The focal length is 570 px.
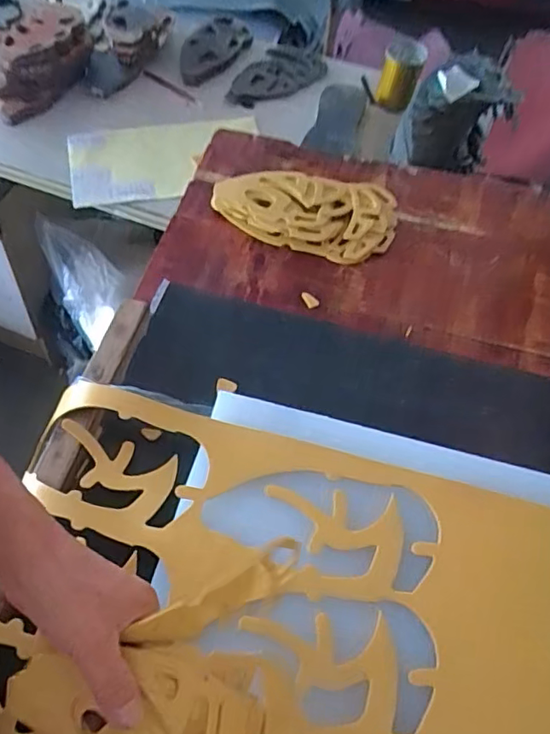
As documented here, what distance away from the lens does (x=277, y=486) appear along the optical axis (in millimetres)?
534

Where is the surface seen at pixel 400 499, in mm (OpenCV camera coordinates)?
(113, 124, 532)

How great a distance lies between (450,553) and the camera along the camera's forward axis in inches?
20.01

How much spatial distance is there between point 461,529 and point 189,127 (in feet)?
2.85

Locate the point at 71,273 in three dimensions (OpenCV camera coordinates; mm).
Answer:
(-473, -213, 1288)

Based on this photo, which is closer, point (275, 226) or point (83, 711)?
point (83, 711)

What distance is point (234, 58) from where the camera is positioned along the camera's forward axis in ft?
4.00

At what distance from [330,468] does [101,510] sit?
0.22 m

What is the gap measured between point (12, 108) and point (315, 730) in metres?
1.11

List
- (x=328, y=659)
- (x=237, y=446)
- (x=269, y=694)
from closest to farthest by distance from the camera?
1. (x=269, y=694)
2. (x=328, y=659)
3. (x=237, y=446)

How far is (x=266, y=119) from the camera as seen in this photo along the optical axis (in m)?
1.15

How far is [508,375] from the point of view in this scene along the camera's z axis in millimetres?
666

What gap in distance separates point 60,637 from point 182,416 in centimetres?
26.2

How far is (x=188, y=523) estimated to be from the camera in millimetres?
499

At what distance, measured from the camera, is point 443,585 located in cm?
49.5

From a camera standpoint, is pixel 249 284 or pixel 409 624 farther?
pixel 249 284

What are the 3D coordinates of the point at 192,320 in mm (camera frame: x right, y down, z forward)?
(-100, -53, 673)

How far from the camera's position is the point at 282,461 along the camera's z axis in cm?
54.9

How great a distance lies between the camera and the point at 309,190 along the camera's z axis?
30.76 inches

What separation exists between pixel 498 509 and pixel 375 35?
2.09 m

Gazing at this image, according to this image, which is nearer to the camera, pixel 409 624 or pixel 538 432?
pixel 409 624

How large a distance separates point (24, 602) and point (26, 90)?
1032mm

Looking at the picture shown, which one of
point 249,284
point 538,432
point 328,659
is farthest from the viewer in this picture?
point 249,284
